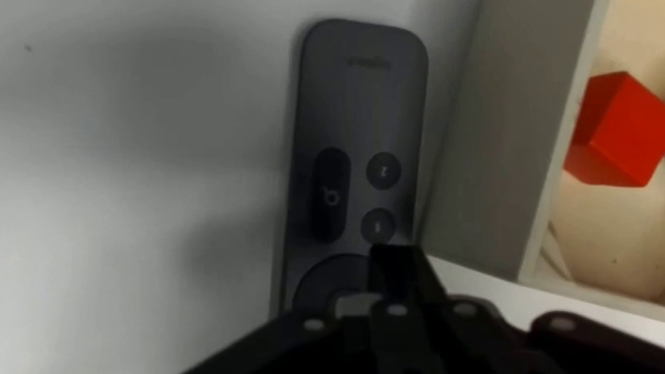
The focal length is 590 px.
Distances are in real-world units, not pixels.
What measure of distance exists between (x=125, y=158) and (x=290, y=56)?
0.066 m

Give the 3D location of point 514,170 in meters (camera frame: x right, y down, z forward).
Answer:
(0.053, -0.004, 0.179)

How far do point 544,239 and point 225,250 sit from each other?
10.1cm

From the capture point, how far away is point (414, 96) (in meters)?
0.212

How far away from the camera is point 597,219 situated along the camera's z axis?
245 mm

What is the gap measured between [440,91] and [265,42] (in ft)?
0.222

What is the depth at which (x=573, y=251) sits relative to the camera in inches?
9.52

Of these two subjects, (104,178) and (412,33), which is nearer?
(104,178)

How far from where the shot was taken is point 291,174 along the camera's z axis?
20.0cm

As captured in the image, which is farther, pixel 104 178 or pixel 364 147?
pixel 364 147

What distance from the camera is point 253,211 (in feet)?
0.666

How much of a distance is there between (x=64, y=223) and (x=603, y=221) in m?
0.204

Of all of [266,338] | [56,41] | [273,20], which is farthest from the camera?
[273,20]

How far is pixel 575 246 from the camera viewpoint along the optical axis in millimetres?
242

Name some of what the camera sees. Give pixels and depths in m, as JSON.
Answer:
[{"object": "red cube", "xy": [624, 133], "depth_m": 0.210}, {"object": "dark grey remote", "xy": [358, 113], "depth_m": 0.206}]

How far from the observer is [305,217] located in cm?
20.1

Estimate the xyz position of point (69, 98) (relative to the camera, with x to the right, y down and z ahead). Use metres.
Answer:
(-0.083, -0.028, 0.182)

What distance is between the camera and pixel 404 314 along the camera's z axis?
0.416 ft
